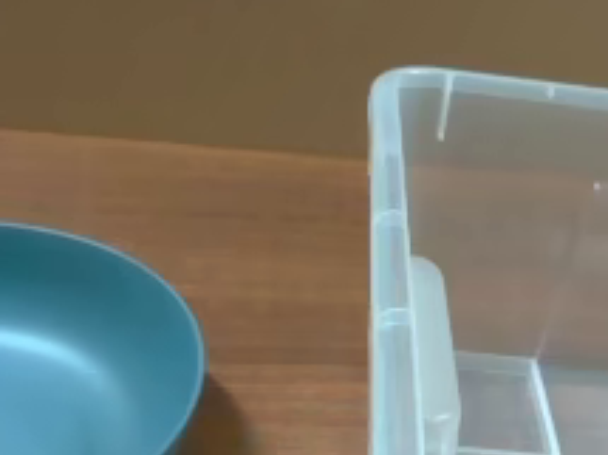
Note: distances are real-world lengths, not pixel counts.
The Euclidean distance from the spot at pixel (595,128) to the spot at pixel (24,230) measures 24.2 cm.
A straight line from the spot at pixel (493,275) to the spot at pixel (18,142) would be 33.8 cm long.
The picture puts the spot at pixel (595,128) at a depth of 36.8 cm.
